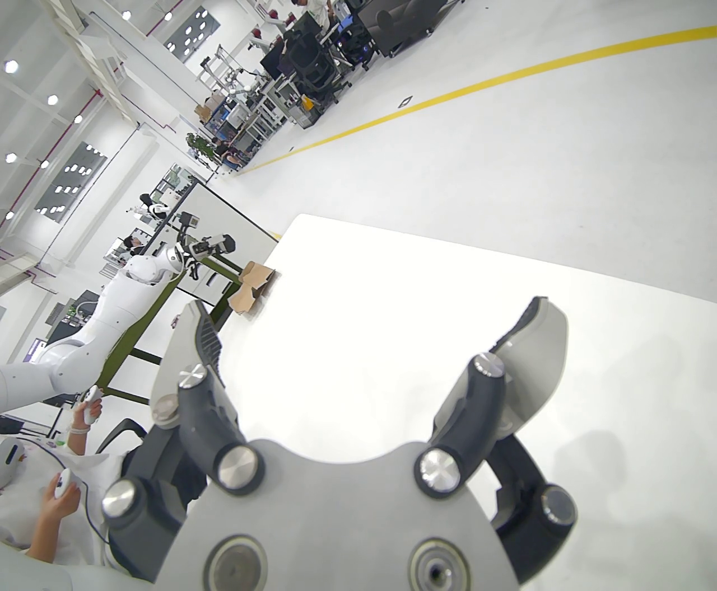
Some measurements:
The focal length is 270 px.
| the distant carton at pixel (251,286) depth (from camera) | 728 mm |
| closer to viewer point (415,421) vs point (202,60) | point (415,421) |
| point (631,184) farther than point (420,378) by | 497 mm |
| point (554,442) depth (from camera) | 200 mm |
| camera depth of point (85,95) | 4840 mm |
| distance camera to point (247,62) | 5064 mm |
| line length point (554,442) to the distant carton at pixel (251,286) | 697 mm |
